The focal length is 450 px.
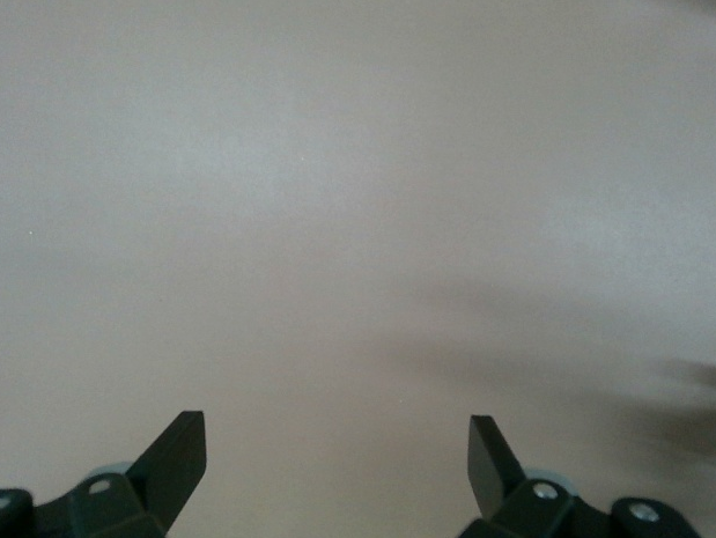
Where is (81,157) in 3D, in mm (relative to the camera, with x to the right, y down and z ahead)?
(-369, -148, 600)

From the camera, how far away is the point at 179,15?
0.578 meters

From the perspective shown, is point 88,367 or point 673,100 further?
point 88,367

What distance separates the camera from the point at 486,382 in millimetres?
597

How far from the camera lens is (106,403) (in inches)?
24.73

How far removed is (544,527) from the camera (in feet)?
0.298

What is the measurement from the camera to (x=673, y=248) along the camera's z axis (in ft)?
1.866

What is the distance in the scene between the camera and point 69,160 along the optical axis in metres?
0.601

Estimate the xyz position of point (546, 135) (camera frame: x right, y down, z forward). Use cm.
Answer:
(24.1, -17.0, 56.6)

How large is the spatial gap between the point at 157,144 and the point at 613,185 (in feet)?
1.954

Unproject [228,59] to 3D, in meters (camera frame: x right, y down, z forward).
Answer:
(-0.167, -0.270, 0.579)

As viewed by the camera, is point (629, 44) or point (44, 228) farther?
point (44, 228)

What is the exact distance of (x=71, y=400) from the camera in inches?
24.81

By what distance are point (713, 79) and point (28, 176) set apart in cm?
89.4

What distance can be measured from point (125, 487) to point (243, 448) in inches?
22.24

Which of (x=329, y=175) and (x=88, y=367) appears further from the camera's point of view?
(x=88, y=367)

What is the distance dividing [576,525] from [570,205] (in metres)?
0.543

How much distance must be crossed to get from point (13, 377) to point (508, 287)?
694mm

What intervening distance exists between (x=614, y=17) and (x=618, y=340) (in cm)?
40.9

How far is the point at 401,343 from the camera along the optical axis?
59.9 cm

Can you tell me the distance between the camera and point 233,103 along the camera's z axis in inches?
22.98
